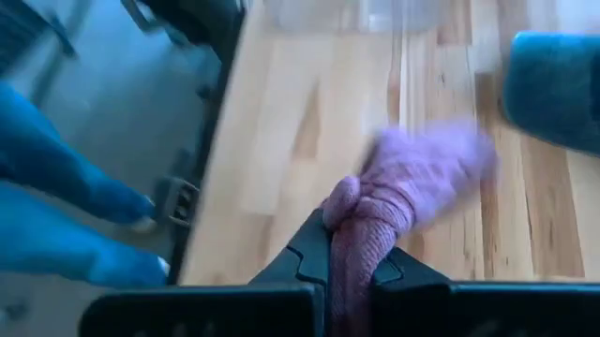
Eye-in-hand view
Which one's further back, the surface at 79,151 or the surface at 484,241?

the surface at 79,151

By what amount is the surface at 81,65 deeper than the surface at 174,222?

roughly 1.32 m

how far is the surface at 75,105 from the surface at 174,222 in real life

roughly 1.67 m

Is the surface at 75,105 at less than 1 m from the camera? Answer yes or no.

no

Which is nearest the camera out of the surface at 166,54 and the surface at 103,204?

the surface at 103,204

